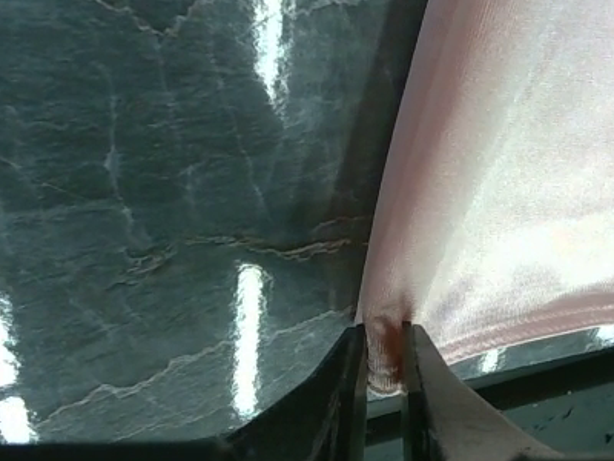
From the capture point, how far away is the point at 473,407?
9.1cm

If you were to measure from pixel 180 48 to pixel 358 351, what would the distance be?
68 millimetres

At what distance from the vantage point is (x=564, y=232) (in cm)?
16.9

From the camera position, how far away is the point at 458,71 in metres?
0.128

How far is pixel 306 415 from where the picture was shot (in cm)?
9.0

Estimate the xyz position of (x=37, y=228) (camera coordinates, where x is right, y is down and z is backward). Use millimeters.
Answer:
(-51, 0, -124)

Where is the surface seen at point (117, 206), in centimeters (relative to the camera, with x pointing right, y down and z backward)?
(-3.7, -0.5, -12.6)

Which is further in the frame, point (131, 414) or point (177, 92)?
point (131, 414)

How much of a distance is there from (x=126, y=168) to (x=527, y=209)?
0.102 m

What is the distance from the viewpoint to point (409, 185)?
14.0 centimetres

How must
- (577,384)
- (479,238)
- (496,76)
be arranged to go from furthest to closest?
(577,384)
(479,238)
(496,76)

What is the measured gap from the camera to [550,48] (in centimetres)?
13.4

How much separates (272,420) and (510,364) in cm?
14.6

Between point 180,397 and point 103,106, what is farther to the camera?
point 180,397

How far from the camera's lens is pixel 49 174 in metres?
0.119

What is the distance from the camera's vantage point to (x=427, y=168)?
0.138m

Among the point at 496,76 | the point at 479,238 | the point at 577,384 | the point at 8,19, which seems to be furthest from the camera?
the point at 577,384

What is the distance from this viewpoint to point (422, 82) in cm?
12.9

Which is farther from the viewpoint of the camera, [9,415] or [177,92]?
[9,415]

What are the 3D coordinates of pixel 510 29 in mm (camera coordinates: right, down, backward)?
(44, -43, -126)

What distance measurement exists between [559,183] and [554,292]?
0.041 meters

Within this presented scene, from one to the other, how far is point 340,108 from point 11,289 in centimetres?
7.6

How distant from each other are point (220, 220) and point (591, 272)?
0.121 m
